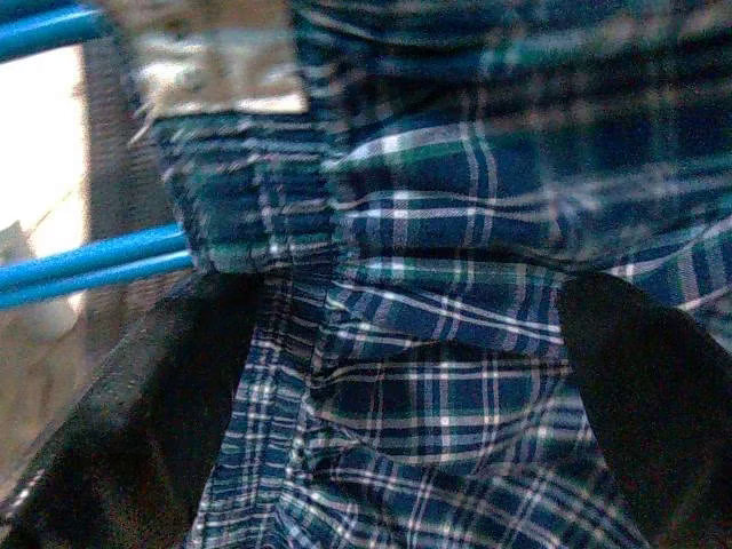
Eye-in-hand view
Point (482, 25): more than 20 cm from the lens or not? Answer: No
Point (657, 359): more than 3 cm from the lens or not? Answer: Yes
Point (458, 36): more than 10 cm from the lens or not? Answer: No
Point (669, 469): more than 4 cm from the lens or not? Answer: Yes
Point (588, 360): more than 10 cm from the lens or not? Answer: No
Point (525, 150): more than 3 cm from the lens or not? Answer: Yes
